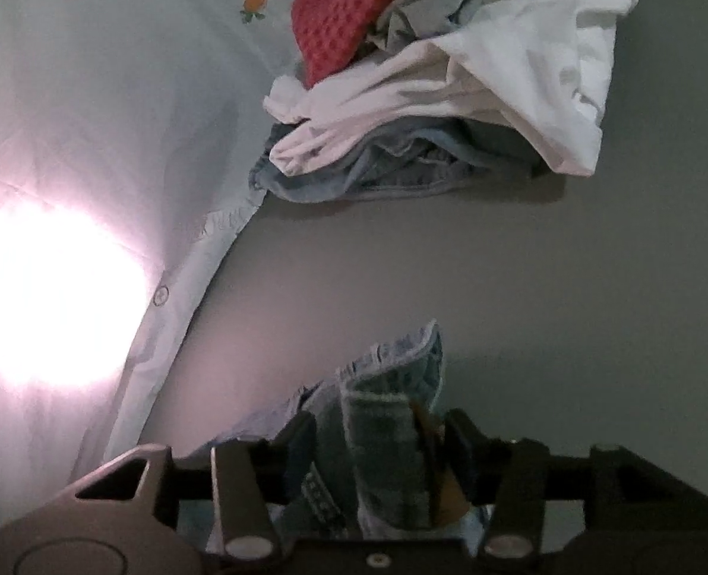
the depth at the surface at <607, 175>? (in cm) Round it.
25 centimetres
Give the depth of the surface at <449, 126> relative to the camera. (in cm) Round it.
28 centimetres
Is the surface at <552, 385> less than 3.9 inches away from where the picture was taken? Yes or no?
No
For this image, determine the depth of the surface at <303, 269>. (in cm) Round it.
44 centimetres
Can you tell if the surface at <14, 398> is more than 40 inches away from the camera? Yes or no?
No
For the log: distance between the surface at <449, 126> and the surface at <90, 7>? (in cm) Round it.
48 centimetres
